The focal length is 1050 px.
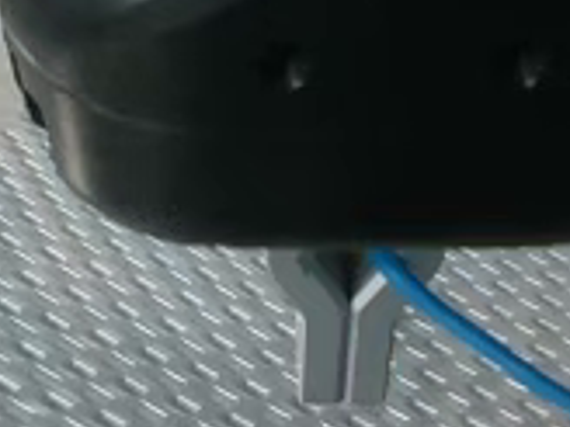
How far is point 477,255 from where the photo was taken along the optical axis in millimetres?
490

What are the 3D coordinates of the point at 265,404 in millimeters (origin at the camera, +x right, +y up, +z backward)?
(-7, -69, -375)

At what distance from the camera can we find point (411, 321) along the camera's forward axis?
0.44 m

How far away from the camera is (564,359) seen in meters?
0.43

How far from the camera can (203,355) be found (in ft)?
1.29

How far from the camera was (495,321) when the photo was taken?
0.45 metres

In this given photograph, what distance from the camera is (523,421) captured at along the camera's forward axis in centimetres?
39.3

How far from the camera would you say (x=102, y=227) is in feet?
1.50

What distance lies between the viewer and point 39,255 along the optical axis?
1.412 feet

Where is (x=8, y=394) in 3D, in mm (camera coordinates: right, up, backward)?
(-95, -62, -357)

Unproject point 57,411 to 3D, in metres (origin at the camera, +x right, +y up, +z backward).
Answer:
(-0.078, -0.068, -0.355)

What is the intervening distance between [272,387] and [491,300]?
0.405 ft

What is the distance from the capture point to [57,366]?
0.37 meters
